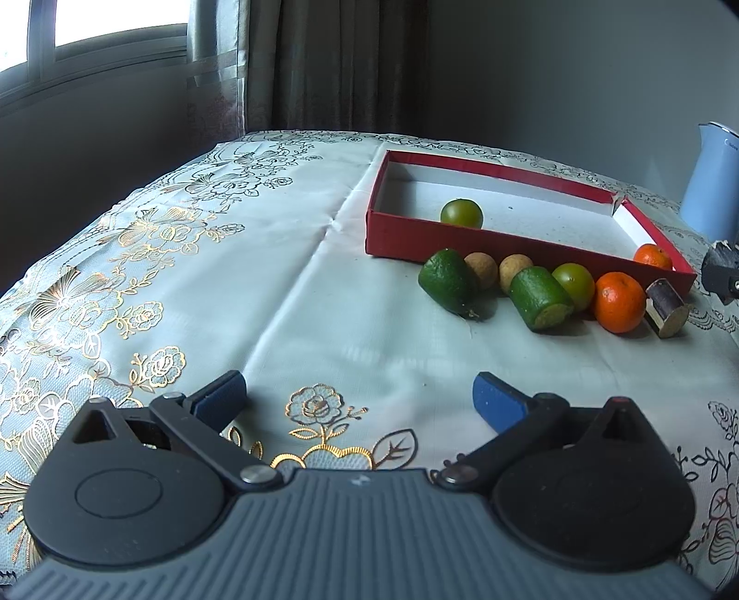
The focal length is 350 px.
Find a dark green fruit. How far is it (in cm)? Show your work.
Pixel: (447, 280)
Endpoints: (428, 259), (471, 302)
Apparent span = √((471 - 428)² + (302 - 259)²) = 61 px
True span ≈ 3.6 cm
Distance = focal length · true span / apparent span = 350 · 3.6 / 61 = 20.7 cm
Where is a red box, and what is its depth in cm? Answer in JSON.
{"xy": [411, 188], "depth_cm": 35.7}
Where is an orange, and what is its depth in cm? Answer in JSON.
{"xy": [619, 301], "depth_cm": 17.6}
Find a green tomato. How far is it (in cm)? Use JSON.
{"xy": [460, 211], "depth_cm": 25.0}
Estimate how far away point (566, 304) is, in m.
0.172
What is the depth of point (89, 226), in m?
0.295
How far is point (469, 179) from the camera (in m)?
0.369
